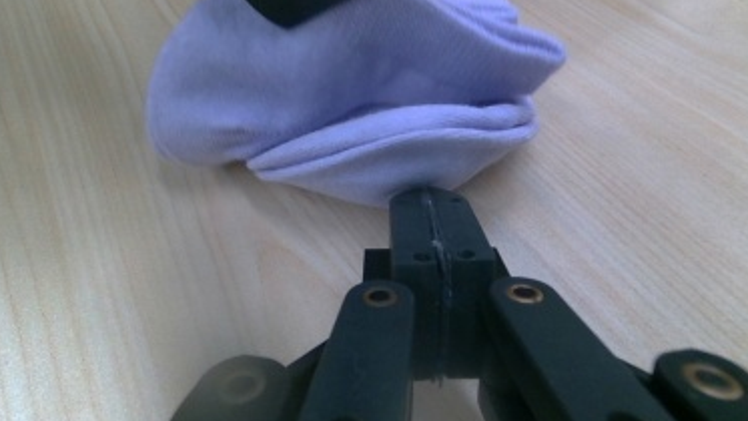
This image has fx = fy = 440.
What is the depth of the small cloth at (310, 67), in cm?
10.5
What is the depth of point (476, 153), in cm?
9.2
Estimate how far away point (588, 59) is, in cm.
14.7
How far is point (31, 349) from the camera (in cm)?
10.7
